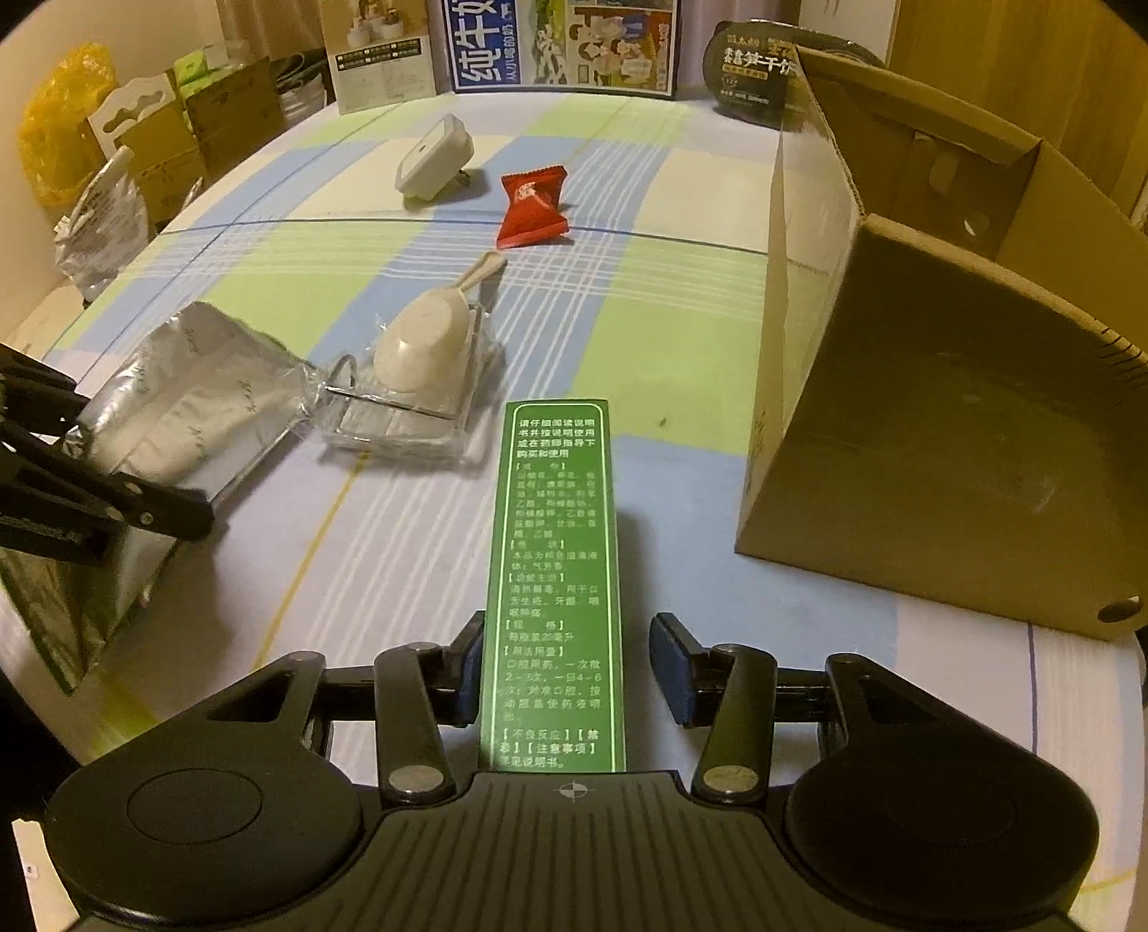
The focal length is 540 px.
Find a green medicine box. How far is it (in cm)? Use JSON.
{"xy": [552, 649], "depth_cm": 10.2}
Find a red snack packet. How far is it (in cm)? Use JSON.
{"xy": [532, 221], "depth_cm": 30.6}
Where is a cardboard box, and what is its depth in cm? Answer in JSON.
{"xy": [951, 422], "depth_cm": 10.7}
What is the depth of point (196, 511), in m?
0.18
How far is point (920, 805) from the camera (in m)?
0.04
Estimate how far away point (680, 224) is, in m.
0.32
